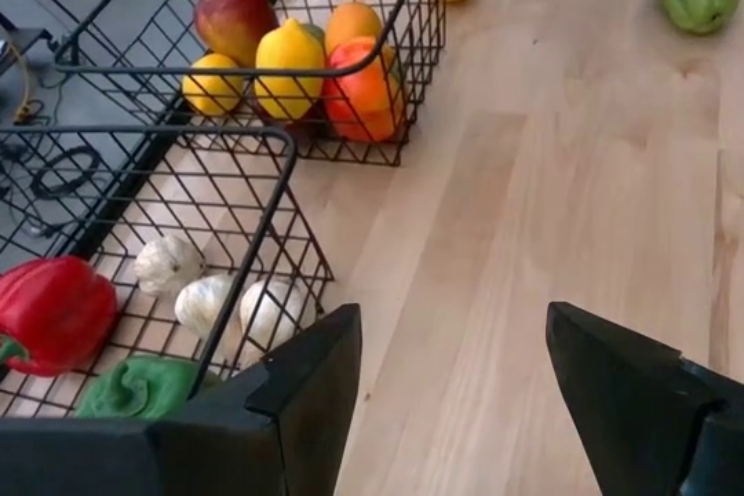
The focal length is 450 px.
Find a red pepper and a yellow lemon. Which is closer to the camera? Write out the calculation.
Red pepper: pixel (42, 314), depth ~ 29.8 cm
Yellow lemon: pixel (210, 91), depth ~ 42.2 cm
Depths: 29.8 < 42.2
Answer: red pepper
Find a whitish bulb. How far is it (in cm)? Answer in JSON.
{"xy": [170, 263], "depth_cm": 33.5}
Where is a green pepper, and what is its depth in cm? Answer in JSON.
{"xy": [142, 390], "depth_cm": 23.9}
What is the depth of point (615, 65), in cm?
38.2
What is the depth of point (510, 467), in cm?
24.8
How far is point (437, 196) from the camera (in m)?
0.352
